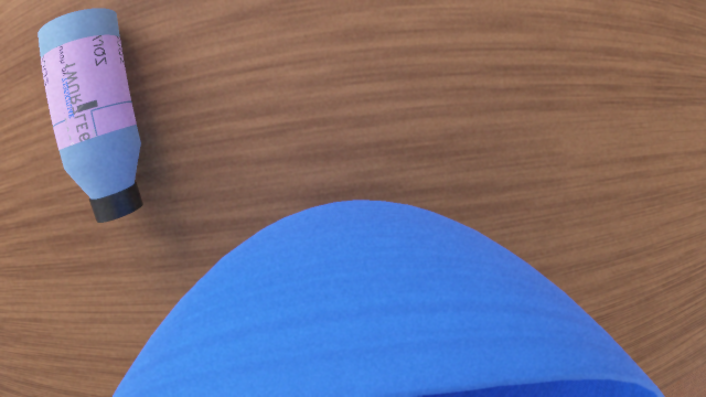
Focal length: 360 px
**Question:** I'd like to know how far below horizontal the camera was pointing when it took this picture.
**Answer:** 71 deg.

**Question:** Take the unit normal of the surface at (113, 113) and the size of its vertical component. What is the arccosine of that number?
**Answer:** 65 deg.

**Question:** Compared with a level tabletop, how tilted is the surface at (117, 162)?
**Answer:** 60 deg.

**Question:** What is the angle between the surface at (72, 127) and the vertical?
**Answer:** 83 deg.

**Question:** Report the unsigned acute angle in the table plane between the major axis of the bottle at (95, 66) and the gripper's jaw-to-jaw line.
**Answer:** 81 deg.

